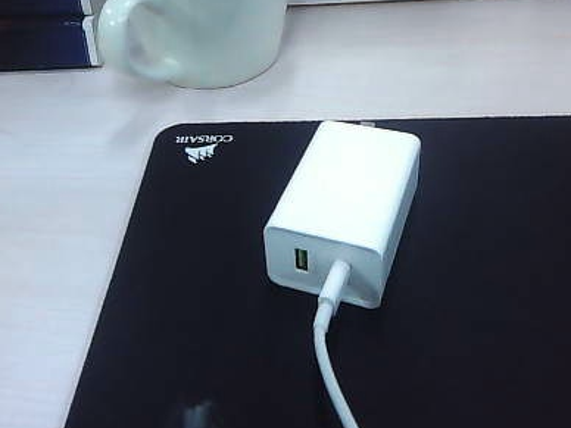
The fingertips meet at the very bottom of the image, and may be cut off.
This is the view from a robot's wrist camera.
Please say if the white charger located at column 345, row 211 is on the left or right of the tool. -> The white charger located at column 345, row 211? right.
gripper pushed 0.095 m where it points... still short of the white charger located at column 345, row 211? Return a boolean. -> true
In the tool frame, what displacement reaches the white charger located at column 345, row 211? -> Shift 0.038 m to the right, 0.061 m down and 0.133 m forward.
